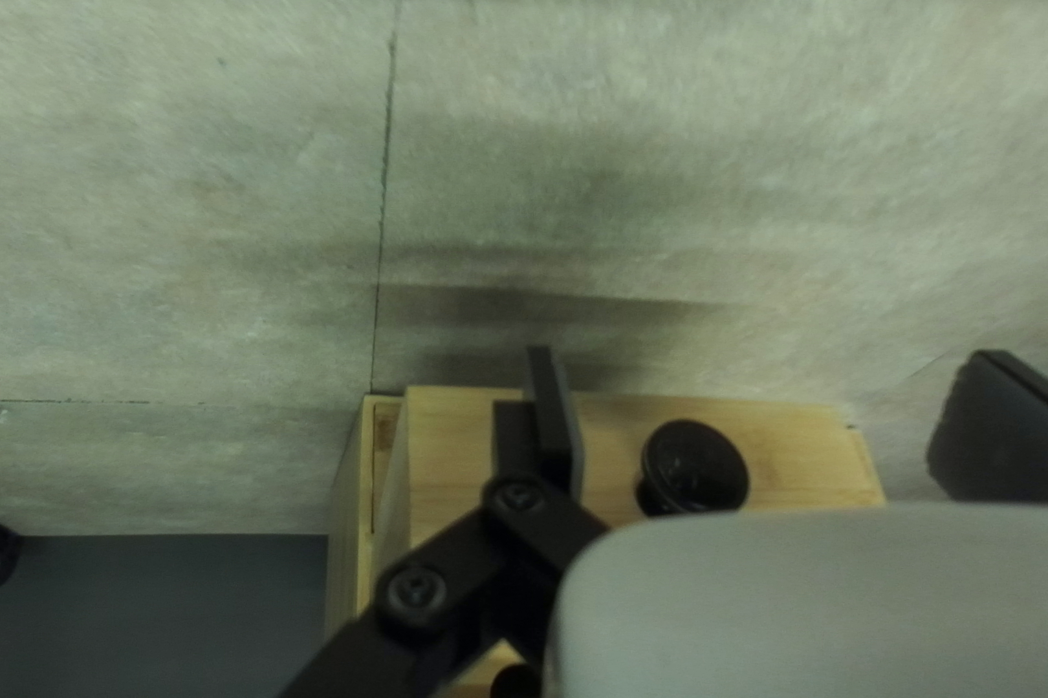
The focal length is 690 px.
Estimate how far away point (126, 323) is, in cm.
31.2
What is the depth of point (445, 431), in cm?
21.3
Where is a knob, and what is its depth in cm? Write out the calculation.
Position in the image: (697, 466)
Opposite edges: (641, 469), (745, 462)
Span in the image = sqrt((745 - 641)**2 + (469 - 462)**2) = 104 px
Real span ~ 3.1 cm
Distance from the camera = focal length * real span / span in the image = 690 * 3.1 / 104 = 20.6 cm
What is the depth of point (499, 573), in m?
0.101
